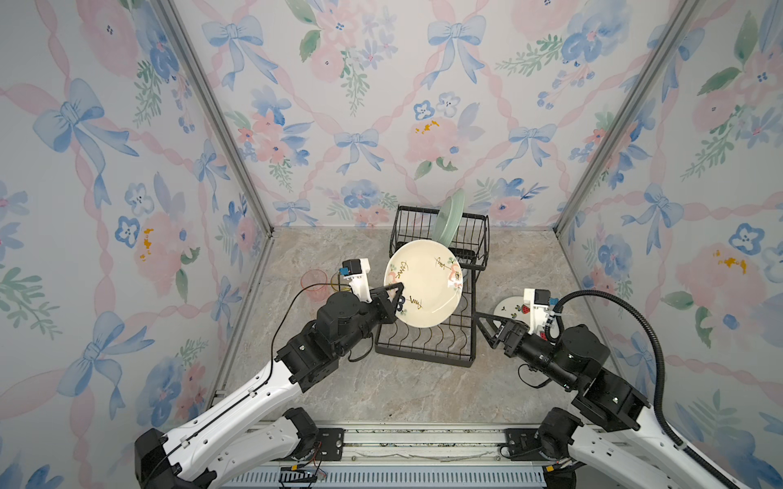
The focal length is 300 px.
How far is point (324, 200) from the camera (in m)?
1.161
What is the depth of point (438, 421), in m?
0.794
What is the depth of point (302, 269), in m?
1.097
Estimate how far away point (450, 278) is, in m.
0.722
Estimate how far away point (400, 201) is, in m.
1.173
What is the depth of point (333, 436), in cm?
76.5
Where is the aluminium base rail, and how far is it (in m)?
(476, 457), 0.739 m
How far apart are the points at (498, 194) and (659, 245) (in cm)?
51.3
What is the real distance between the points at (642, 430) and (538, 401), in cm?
37.3
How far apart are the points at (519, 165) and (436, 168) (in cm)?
28.9
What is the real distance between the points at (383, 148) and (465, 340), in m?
0.662
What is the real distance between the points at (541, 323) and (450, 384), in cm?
36.6
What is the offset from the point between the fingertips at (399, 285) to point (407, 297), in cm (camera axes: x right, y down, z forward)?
1.8, 2.9, 0.2
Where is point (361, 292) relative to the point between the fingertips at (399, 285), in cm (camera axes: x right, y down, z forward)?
-7.7, 0.9, -8.0
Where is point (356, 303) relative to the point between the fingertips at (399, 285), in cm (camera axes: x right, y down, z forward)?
-7.5, 1.6, -17.6
